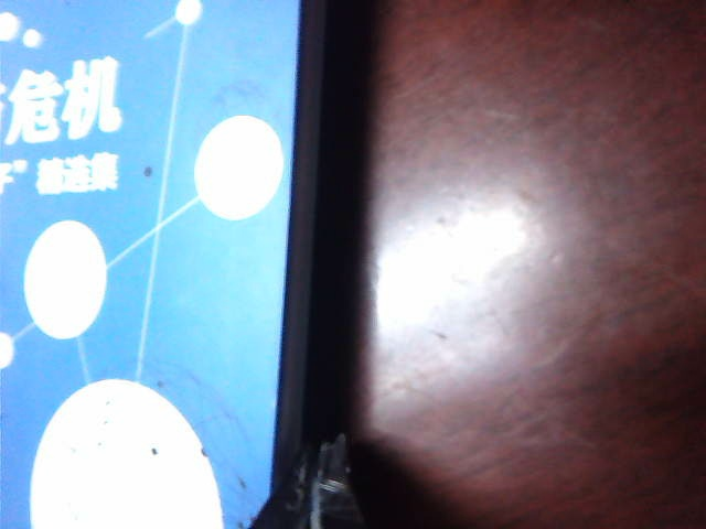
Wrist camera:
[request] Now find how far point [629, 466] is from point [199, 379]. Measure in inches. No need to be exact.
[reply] 3 in
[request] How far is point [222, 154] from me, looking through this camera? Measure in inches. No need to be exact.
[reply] 4 in
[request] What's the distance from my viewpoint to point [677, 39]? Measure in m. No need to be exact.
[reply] 0.09 m
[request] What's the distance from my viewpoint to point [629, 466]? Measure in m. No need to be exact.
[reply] 0.09 m
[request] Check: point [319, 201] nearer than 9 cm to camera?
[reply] no
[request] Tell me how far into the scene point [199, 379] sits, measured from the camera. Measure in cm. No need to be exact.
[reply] 10 cm
